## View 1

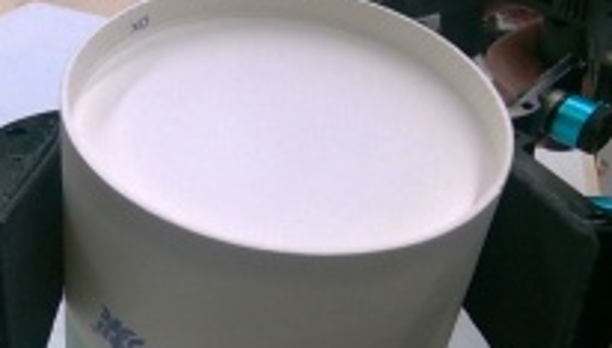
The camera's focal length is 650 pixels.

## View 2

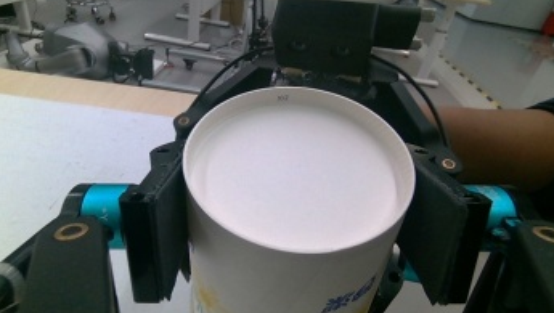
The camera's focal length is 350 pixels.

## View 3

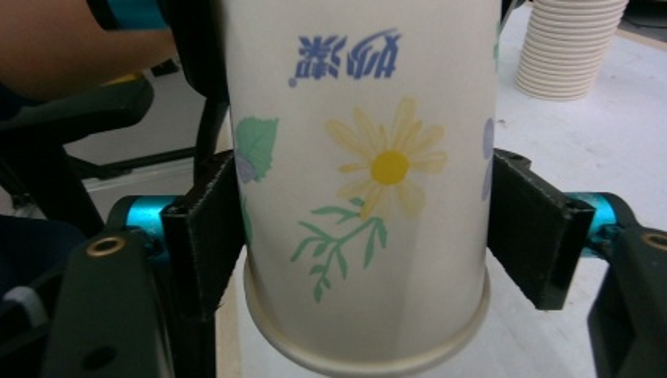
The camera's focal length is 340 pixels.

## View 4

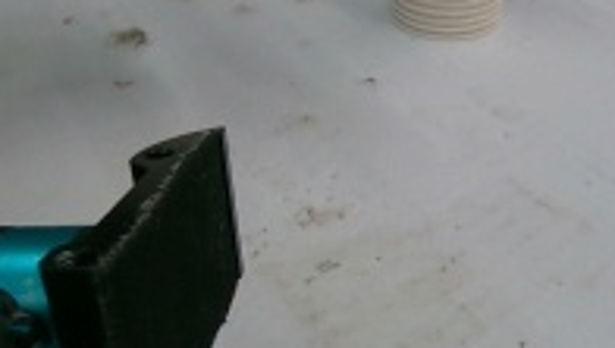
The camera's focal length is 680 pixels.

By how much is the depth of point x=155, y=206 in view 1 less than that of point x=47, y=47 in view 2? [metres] 1.647 metres
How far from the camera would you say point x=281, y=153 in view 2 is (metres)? 0.093 metres
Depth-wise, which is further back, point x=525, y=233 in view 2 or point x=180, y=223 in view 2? point x=180, y=223 in view 2
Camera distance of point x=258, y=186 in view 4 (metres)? 0.320 metres
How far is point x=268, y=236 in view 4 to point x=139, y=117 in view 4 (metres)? 0.119 metres
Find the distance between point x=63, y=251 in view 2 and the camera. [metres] 0.059 metres
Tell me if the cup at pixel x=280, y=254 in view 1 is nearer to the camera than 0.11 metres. yes
